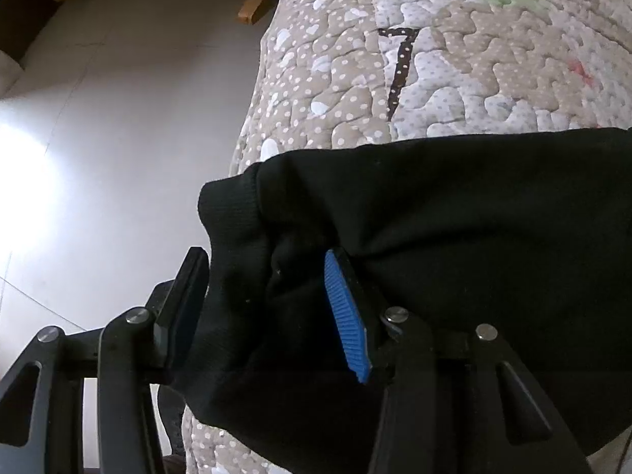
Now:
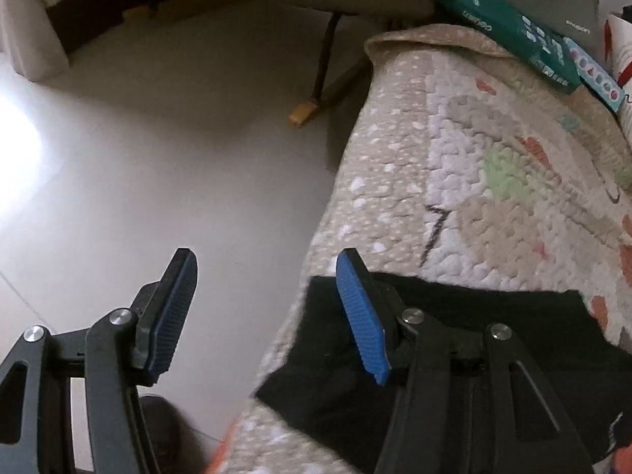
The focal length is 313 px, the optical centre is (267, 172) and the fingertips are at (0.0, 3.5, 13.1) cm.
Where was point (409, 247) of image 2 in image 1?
[364, 94]
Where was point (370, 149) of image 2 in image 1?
out of view
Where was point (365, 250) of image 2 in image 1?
[299, 119]
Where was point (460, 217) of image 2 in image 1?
[440, 33]
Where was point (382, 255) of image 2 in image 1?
[325, 118]
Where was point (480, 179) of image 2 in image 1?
out of view
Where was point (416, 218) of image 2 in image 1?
[367, 51]
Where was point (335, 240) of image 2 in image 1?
[263, 120]
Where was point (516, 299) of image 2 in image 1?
[568, 142]
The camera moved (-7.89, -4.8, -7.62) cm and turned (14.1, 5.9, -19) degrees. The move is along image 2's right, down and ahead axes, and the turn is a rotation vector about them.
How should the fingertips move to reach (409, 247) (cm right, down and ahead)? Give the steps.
Same point in image 1: (364, 94)
Lens distortion: too large to triangulate
Estimated depth ~ 23.2 cm
Right of the camera ~ 11.6 cm
Down from the camera ~ 6.2 cm
Offset = (right, down, depth) - fingertips = (11.6, 6.2, 23.2) - (0.0, 3.5, 13.1) = (11.6, 2.7, 10.1) cm
Between the fingers? no
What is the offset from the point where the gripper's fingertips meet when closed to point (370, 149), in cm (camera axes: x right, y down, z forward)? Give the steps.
Same point in image 1: out of view, so can't triangulate
Estimated depth ~ 33.0 cm
Right of the camera ~ 11.3 cm
Down from the camera ~ -2.6 cm
Offset = (right, down, depth) - fingertips = (11.3, -2.6, 33.0) - (0.0, 3.5, 13.1) = (11.3, -6.1, 19.9) cm
Between the fingers? no
